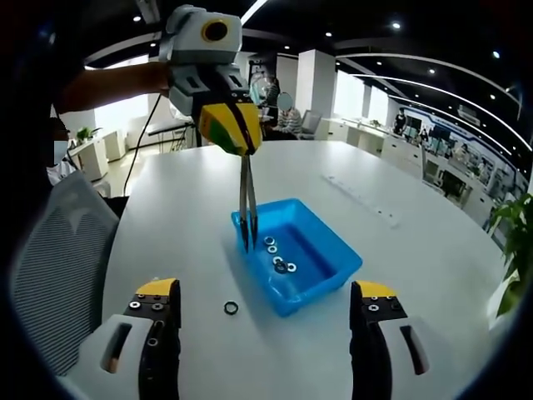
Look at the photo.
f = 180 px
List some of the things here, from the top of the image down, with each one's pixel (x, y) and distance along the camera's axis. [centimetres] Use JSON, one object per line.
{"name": "gray mesh chair", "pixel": [311, 119], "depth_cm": 226.3}
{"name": "white cabinet", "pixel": [338, 131], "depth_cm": 302.6}
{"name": "white power strip", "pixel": [390, 217], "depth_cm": 36.9}
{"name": "blue plastic tray", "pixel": [325, 262], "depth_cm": 24.6}

